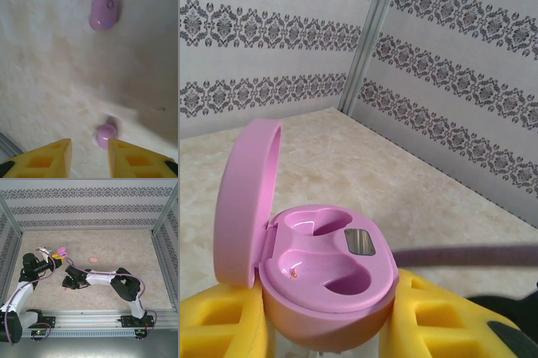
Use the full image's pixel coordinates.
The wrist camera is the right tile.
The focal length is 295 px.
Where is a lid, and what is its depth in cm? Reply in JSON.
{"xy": [245, 201], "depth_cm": 6.2}
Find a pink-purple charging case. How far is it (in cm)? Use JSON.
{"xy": [329, 262], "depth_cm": 8.8}
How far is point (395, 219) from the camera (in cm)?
54.7
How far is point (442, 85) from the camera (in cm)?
76.7
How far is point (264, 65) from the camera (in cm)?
63.9
